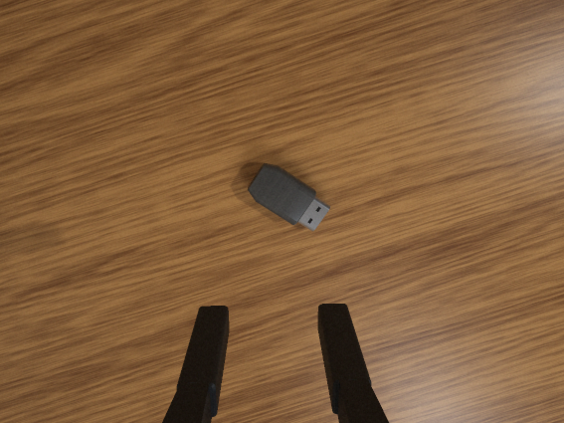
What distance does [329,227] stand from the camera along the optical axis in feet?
0.728

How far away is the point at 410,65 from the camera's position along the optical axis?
203mm

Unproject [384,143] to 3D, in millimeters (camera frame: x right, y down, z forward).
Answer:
(48, -32, 212)

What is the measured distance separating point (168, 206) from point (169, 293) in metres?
0.045

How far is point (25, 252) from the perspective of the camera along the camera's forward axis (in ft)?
0.711

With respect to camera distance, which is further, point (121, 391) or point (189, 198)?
point (121, 391)

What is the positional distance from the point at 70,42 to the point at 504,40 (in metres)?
0.191

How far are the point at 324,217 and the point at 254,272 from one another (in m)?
0.045

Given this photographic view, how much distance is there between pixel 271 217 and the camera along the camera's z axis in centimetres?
21.9

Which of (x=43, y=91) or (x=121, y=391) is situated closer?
(x=43, y=91)

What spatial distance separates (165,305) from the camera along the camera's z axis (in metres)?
0.228

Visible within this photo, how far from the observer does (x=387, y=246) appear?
22.6 cm

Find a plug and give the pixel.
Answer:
[287,196]

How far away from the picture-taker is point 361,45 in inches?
7.87

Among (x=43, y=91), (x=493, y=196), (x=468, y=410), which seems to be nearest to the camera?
(x=43, y=91)

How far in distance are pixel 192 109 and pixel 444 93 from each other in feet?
0.377

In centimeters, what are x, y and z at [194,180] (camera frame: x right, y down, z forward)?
(-4.1, -1.4, 21.2)

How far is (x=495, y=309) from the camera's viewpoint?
0.240 metres
